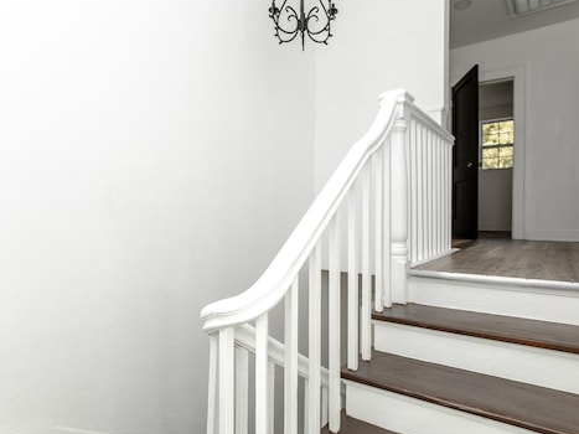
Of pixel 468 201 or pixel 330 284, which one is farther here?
pixel 468 201

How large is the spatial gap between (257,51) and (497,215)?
16.2 ft

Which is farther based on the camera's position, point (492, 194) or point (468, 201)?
point (492, 194)

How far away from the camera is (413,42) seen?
2.77 metres

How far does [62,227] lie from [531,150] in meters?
4.63

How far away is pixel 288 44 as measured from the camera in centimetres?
300

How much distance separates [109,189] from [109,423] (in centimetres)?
108

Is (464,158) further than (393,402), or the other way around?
(464,158)

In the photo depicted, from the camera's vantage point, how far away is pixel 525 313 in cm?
140

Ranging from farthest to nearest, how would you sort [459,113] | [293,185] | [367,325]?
[459,113], [293,185], [367,325]

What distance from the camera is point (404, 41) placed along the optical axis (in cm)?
281

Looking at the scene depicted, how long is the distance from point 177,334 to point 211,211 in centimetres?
71

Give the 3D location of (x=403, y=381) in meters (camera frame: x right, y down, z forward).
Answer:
(0.39, 0.56, 1.26)

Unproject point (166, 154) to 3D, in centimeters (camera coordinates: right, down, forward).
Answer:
(-64, -33, 208)

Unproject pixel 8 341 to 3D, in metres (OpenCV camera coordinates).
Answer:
(-1.06, 0.47, 1.55)

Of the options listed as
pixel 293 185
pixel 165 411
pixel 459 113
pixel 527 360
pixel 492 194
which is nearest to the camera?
pixel 527 360

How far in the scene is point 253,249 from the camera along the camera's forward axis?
2.60 meters

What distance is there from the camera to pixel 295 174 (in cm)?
303

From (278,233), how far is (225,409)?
187 cm

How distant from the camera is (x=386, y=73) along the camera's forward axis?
115 inches

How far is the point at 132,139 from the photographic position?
6.34ft

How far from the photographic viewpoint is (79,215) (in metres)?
1.75

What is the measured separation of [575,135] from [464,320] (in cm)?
379
